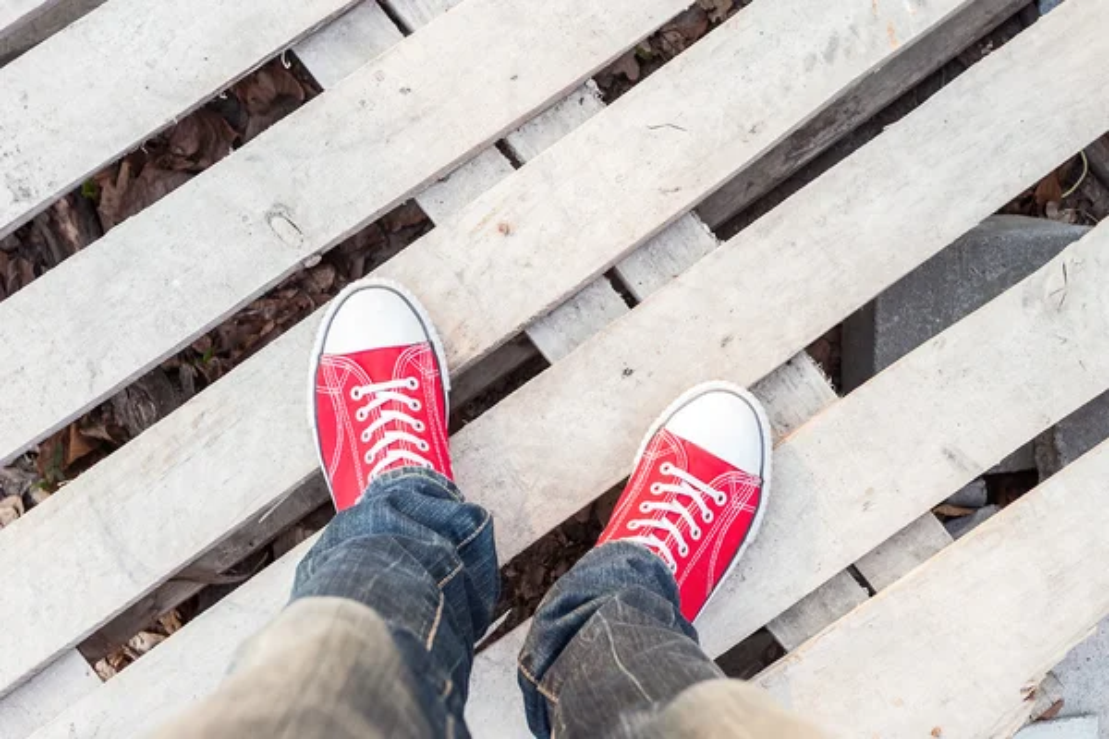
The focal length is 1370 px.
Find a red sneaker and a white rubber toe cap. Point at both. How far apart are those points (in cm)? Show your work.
Red sneaker: pixel (699, 488), depth ≈ 109.8 cm
White rubber toe cap: pixel (374, 322), depth ≈ 105.5 cm
Gap in the image plane ≈ 28.8 cm
Depth gap = 109.8 - 105.5 = 4.3 cm
Straight-line distance = sqrt(gap in the image plane^2 + depth gap^2) = sqrt(28.8^2 + 4.3^2) = 29.1 cm
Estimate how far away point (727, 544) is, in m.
1.064
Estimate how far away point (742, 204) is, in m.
1.113
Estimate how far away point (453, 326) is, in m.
1.044
